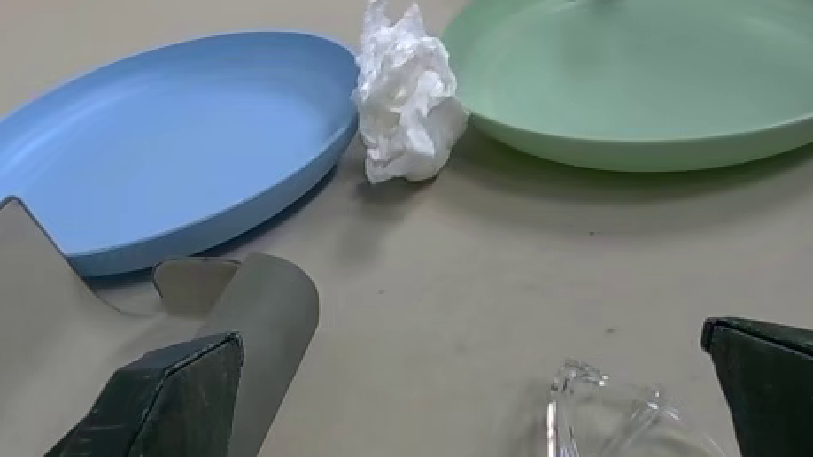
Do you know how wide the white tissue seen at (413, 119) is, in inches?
Looks like 1.6in.
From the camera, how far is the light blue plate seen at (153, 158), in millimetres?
It's about 332mm away.
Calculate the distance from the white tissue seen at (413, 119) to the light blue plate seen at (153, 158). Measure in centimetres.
Around 13.4cm.
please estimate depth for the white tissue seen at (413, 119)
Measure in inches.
It's roughly 10.9in from the lens.
